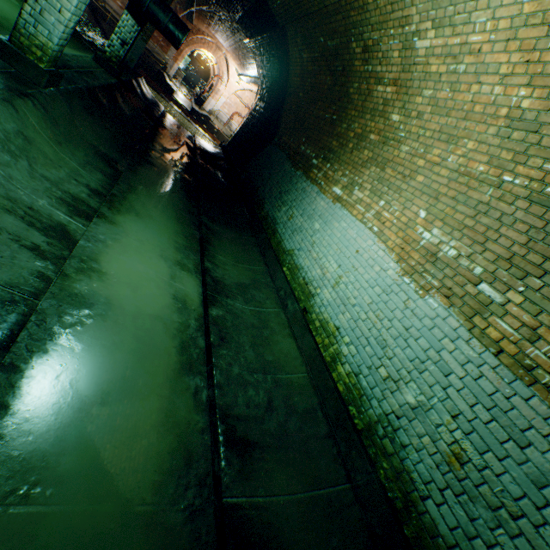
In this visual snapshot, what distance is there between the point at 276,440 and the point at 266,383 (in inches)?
26.0

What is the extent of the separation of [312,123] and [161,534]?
8302 mm

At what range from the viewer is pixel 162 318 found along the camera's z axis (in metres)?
3.16

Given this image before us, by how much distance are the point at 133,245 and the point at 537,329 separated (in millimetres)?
4500

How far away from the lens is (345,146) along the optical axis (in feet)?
19.0

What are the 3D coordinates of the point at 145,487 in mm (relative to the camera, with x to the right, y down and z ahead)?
(-890, 1463, 1892)

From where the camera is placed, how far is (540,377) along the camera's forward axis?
7.34 feet

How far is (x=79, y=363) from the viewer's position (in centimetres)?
216

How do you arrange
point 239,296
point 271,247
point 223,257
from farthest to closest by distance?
point 271,247 → point 223,257 → point 239,296

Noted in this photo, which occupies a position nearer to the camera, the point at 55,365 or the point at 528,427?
the point at 55,365

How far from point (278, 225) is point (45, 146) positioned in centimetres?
428

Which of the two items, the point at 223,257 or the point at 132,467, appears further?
the point at 223,257

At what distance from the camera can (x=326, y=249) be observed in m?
4.87

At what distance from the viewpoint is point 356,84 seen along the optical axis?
18.3ft

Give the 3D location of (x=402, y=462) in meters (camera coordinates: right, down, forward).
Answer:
(1.23, 1.81, 2.64)

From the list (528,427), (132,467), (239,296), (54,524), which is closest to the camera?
(54,524)

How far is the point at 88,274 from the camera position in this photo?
2.83m

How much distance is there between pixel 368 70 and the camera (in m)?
5.11

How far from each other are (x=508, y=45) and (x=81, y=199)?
500cm

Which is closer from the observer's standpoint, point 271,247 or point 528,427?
point 528,427

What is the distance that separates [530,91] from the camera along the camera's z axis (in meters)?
2.70

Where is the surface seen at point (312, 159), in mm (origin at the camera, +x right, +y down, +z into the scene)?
(921, -2849, 6777)

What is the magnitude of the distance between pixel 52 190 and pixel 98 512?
124 inches
